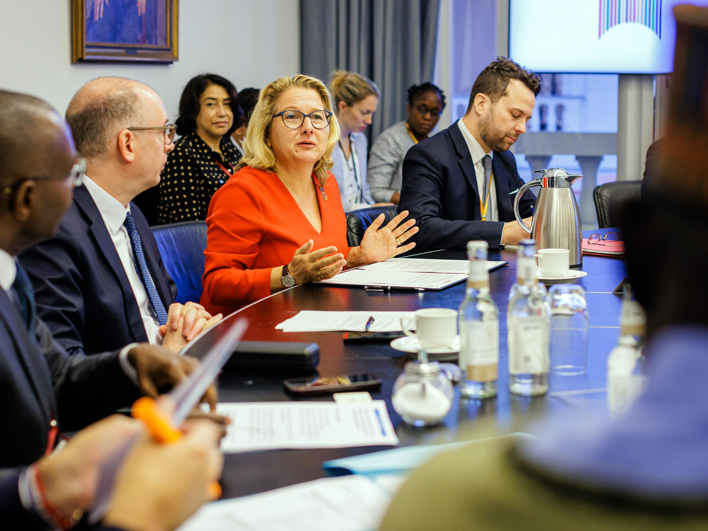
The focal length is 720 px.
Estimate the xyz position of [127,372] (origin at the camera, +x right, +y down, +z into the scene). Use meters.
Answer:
(-0.39, 0.18, 1.24)

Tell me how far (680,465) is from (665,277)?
0.11 meters

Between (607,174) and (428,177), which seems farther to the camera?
(607,174)

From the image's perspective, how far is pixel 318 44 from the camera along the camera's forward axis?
17.1ft

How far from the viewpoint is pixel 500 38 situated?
16.2 feet

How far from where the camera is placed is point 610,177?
5128 millimetres

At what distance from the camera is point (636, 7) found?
174 inches

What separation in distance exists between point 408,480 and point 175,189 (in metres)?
3.47

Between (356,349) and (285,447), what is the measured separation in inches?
17.6

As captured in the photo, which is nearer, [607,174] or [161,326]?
[161,326]

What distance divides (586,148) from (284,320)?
414 cm

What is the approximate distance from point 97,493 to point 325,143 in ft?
6.36

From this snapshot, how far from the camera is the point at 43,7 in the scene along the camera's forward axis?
326 centimetres

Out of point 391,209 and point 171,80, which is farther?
point 171,80

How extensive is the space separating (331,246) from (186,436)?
178 cm

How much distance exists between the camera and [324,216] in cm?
248

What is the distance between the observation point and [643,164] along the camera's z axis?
4834mm

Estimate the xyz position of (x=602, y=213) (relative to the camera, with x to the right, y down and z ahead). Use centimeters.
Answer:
(120, -25, 348)

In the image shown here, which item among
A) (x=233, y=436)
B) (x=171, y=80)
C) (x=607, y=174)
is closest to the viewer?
(x=233, y=436)

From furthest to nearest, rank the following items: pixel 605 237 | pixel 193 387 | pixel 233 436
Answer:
pixel 605 237 > pixel 233 436 > pixel 193 387

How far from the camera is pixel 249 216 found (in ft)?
7.35

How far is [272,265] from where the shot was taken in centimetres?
231

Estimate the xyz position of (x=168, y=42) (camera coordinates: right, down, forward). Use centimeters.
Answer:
(-102, -123, 399)
